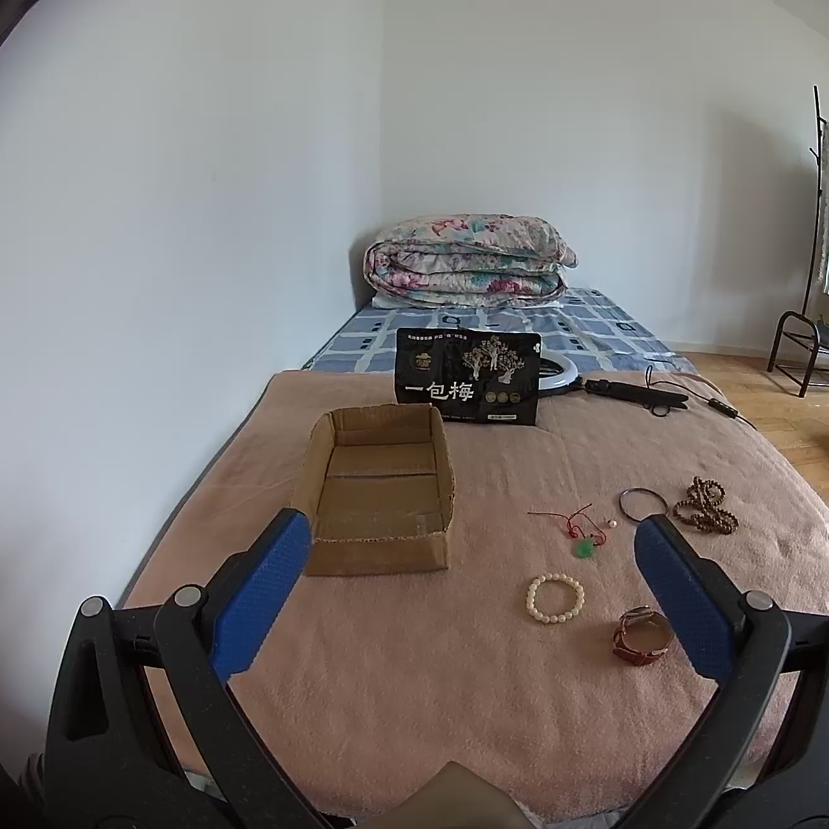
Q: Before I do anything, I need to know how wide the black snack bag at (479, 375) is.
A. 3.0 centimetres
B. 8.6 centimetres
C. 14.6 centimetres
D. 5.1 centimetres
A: C.
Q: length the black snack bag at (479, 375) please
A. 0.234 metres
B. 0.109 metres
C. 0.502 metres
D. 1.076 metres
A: A.
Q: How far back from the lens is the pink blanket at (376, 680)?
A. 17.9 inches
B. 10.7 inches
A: B.
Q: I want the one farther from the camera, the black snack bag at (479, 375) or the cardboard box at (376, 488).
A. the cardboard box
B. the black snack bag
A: B.
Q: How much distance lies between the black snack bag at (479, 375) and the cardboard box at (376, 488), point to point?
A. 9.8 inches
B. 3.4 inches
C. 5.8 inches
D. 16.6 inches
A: A.
